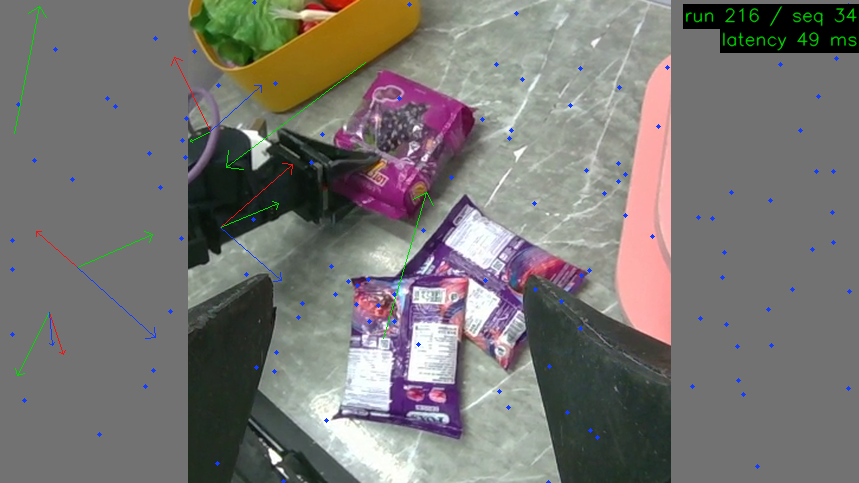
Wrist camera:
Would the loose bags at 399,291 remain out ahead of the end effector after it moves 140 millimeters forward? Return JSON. {"answer": true}
